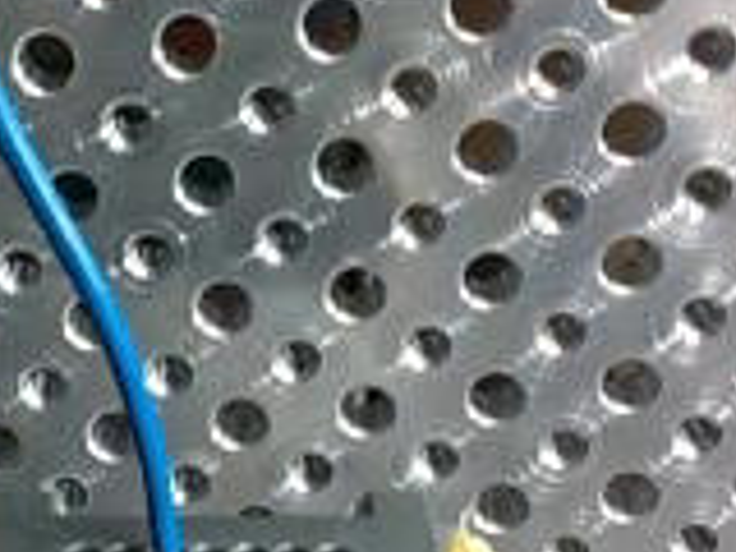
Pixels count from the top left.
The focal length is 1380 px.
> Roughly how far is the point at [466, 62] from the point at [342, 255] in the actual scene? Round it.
Roughly 3 centimeters.
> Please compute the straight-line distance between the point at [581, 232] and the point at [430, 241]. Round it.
I'd say 2 centimeters.
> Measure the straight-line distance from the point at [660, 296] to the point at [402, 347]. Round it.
Estimated: 4 centimeters.
